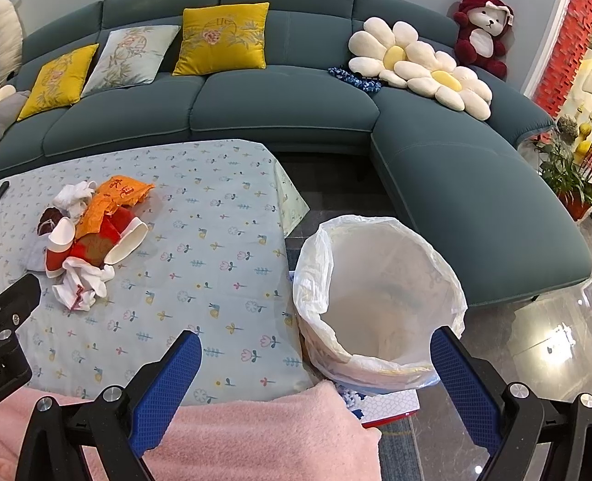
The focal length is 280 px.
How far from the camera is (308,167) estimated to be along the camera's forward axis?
131.1cm

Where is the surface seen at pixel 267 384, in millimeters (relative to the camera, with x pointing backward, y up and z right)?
(-298, -165, -35)

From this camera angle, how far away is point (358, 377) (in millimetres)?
308

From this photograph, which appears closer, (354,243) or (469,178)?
(354,243)

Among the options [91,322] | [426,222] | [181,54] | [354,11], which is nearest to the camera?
[91,322]

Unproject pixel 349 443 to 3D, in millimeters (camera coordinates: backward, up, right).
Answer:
(-208, -184, 45)

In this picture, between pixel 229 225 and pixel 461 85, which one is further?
pixel 461 85

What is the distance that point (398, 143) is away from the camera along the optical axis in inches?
33.67

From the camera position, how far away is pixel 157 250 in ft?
1.341

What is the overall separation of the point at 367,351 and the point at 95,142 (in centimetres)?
114.6

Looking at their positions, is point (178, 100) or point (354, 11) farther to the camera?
point (354, 11)

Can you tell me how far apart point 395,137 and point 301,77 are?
490 mm

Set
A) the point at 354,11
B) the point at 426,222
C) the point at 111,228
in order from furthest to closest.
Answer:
the point at 354,11 > the point at 426,222 > the point at 111,228

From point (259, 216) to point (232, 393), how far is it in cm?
28.2

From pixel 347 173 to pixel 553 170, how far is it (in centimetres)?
129.3

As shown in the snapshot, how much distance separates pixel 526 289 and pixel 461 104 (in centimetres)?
91.2

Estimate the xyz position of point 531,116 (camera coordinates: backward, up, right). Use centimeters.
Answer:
(-97.6, 66.1, 118.0)

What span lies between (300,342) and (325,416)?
0.119 m

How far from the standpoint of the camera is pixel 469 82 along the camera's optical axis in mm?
1106

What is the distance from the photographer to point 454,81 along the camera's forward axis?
1117mm

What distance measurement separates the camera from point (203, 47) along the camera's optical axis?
40.35 inches

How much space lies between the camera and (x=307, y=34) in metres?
1.182

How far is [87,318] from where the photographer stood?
12.51 inches
